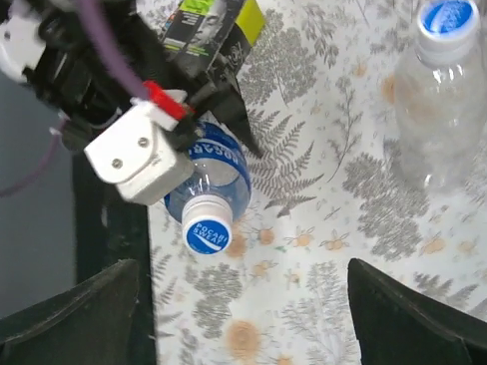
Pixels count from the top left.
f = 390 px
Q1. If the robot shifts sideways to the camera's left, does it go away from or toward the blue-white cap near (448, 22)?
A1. away from

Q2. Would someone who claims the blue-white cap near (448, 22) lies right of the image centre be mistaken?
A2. no

